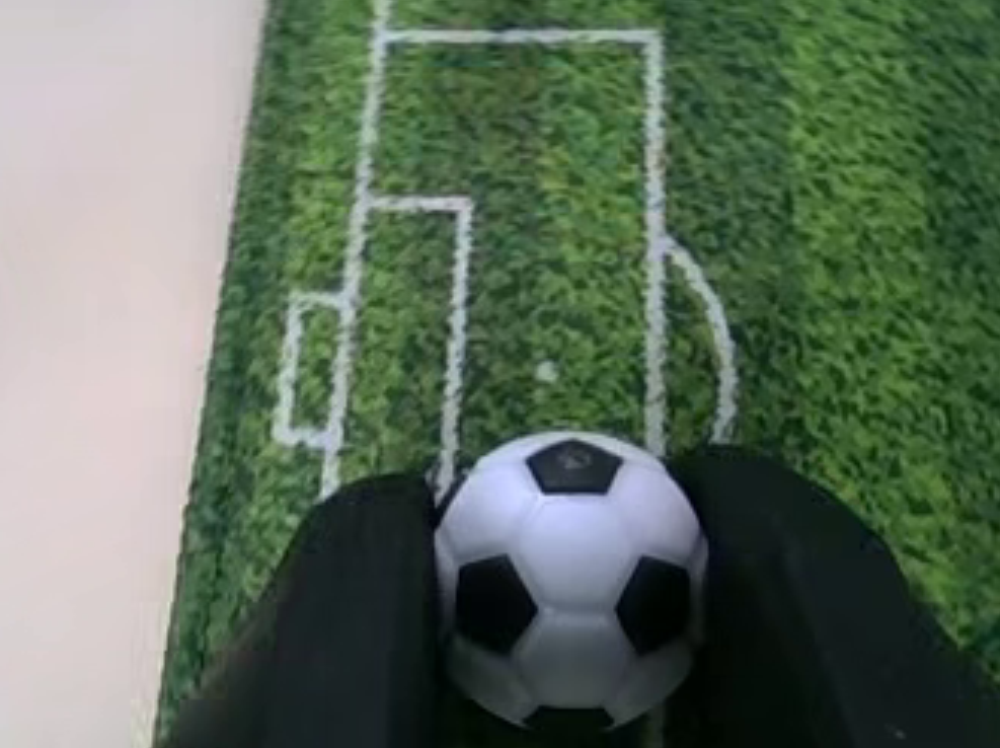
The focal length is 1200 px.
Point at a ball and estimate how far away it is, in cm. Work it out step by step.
Pixel: (572, 579)
Endpoints: (571, 433), (571, 709)
Size in pixels = 709 - 433 = 276 px
Physical size: about 1.9 cm
Depth = focal length * physical size / size in pixels = 1200 * 1.9 / 276 = 8.3 cm
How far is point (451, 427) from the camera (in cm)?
10.5
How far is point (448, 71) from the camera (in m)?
0.117
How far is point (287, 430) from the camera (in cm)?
10.5
